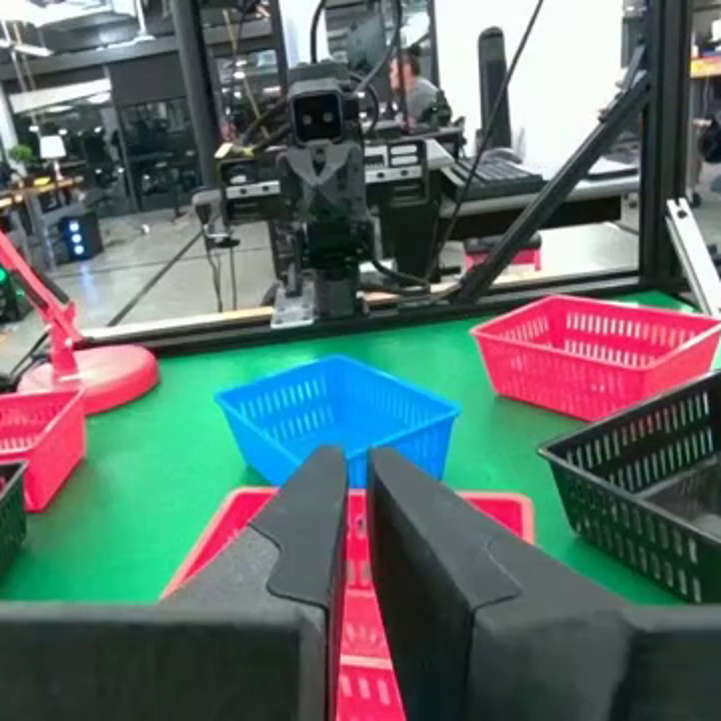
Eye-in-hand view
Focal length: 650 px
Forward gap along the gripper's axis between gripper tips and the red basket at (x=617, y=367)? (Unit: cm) 32.3 cm
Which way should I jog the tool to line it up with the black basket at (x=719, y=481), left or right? Right
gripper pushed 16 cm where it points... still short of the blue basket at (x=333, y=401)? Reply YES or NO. YES
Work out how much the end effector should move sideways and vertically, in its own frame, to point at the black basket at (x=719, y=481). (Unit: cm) 24.1 cm right; 13.7 cm down
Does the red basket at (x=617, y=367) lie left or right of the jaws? Right
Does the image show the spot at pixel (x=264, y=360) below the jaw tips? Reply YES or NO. NO
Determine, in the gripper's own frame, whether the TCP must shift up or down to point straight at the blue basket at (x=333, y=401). Down
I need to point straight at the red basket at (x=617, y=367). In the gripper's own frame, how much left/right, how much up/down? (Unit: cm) 21.4 cm right; 9.7 cm down
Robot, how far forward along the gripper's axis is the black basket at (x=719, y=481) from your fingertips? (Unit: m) 0.237 m
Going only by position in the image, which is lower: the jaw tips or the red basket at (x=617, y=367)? The jaw tips
